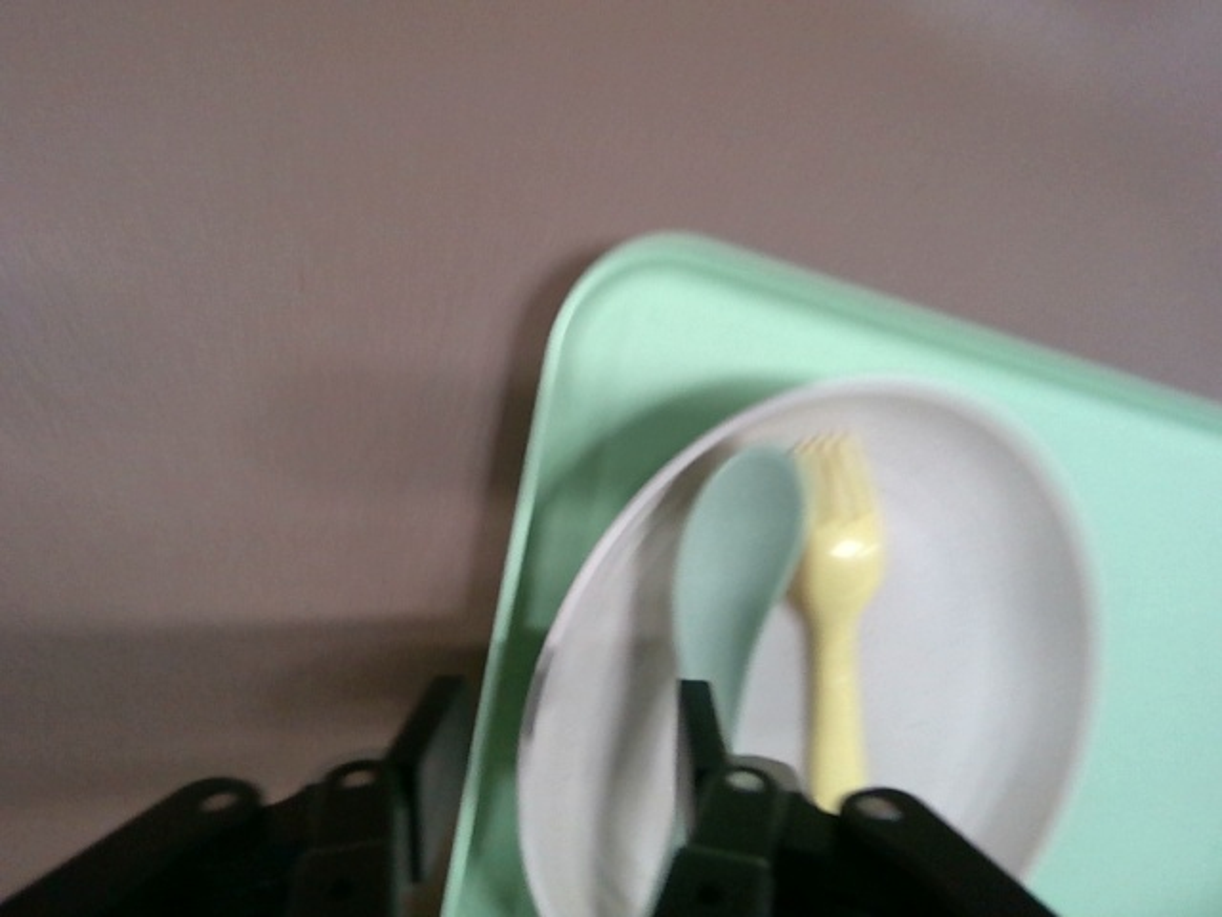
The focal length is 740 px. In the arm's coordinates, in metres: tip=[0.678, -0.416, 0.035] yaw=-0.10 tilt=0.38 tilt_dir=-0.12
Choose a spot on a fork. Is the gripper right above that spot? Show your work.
Fork: at (837, 574)
Going straight down, the gripper lands at: (544, 711)
Gap right in the image ≈ 0.082 m
Gap up in the image ≈ 0.028 m
Image right, in the arm's axes = (cos(yaw), sin(yaw)) = (cos(-0.10), sin(-0.10)) = (0.995, -0.100)
Image up, in the arm's axes = (-sin(yaw), cos(yaw)) = (0.100, 0.995)
Move = gap right × image right + gap up × image up = 0.082 × (0.995, -0.100) + 0.028 × (0.100, 0.995) = (0.084, 0.020) m
New position = tip + move = (0.678, -0.416) + (0.084, 0.020) = (0.762, -0.396) m
Distance to move = √(0.084² + 0.020²) = 0.086 m
Lined up (within 0.02 m)? 0.086 ≥ 0.02, so no
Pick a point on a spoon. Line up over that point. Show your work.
Spoon: at (739, 539)
Going straight down, the gripper lands at: (544, 711)
Gap right in the image ≈ 0.045 m
Gap up in the image ≈ 0.043 m
Image right, in the arm's axes = (cos(yaw), sin(yaw)) = (cos(-0.10), sin(-0.10)) = (0.995, -0.100)
Image up, in the arm's axes = (-sin(yaw), cos(yaw)) = (0.100, 0.995)
Move = gap right × image right + gap up × image up = 0.045 × (0.995, -0.100) + 0.043 × (0.100, 0.995) = (0.049, 0.038) m
New position = tip + move = (0.678, -0.416) + (0.049, 0.038) = (0.727, -0.378) m
Distance to move = √(0.049² + 0.038²) = 0.062 m
Lined up to begin with (within 0.02 m)? 0.062 ≥ 0.02, so no
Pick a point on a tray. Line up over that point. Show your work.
Tray: at (680, 329)
Going straight down, the gripper lands at: (544, 711)
Gap right in the image ≈ 0.045 m
Gap up in the image ≈ 0.096 m
Image right, in the arm's axes = (cos(yaw), sin(yaw)) = (cos(-0.10), sin(-0.10)) = (0.995, -0.100)
Image up, in the arm's axes = (-sin(yaw), cos(yaw)) = (0.100, 0.995)
Move = gap right × image right + gap up × image up = 0.045 × (0.995, -0.100) + 0.096 × (0.100, 0.995) = (0.054, 0.091) m
New position = tip + move = (0.678, -0.416) + (0.054, 0.091) = (0.732, -0.325) m
Distance to move = √(0.054² + 0.091²) = 0.106 m
Lined up to begin with (within 0.02 m)? 0.106 ≥ 0.02, so no
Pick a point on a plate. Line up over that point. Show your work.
Plate: at (978, 625)
Going straight down, the gripper lands at: (544, 711)
Gap right in the image ≈ 0.142 m
Gap up in the image ≈ 0.003 m
Image right, in the arm's axes = (cos(yaw), sin(yaw)) = (cos(-0.10), sin(-0.10)) = (0.995, -0.100)
Image up, in the arm's axes = (-sin(yaw), cos(yaw)) = (0.100, 0.995)
Move = gap right × image right + gap up × image up = 0.142 × (0.995, -0.100) + 0.003 × (0.100, 0.995) = (0.142, -0.011) m
New position = tip + move = (0.678, -0.416) + (0.142, -0.011) = (0.820, -0.427) m
Distance to move = √(0.142² + (-0.011)²) = 0.142 m
Lined up to begin with (within 0.02 m)? 0.142 ≥ 0.02, so no
